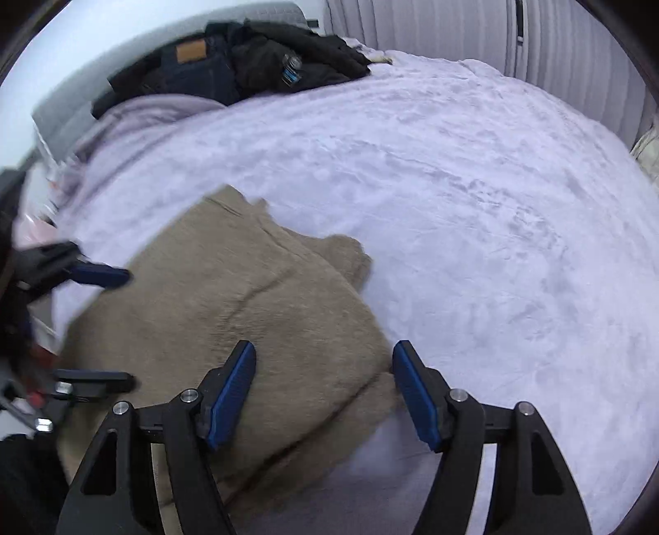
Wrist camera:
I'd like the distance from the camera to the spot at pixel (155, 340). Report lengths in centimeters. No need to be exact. 12 cm
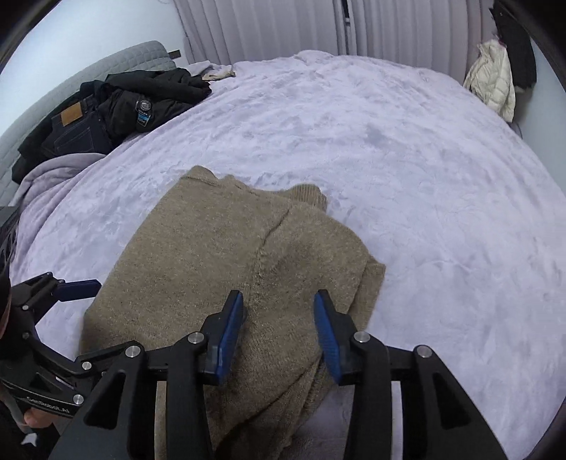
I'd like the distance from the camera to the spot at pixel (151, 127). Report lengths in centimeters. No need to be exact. 50 cm
